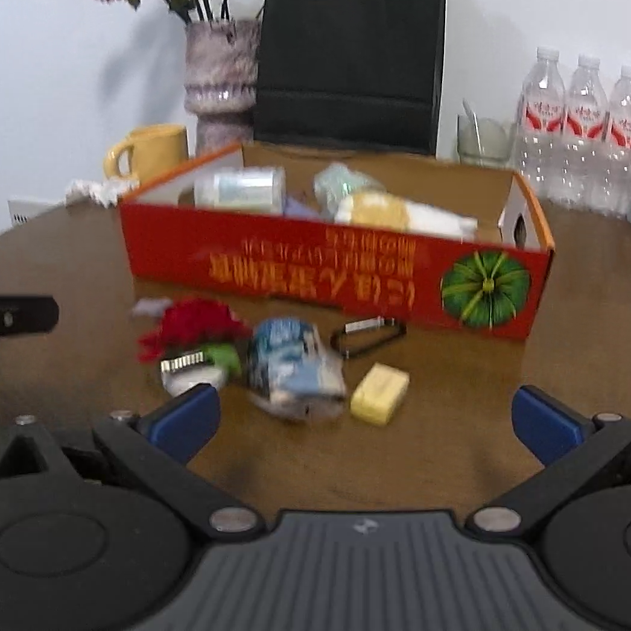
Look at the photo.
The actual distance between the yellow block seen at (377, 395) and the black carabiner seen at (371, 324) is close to 3.2 in.
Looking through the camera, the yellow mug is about 22.6 in away.
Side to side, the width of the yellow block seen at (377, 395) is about 1.0 in.
